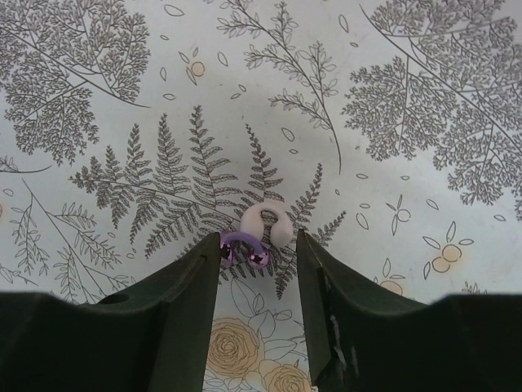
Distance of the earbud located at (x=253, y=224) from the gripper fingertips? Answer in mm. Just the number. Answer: 15
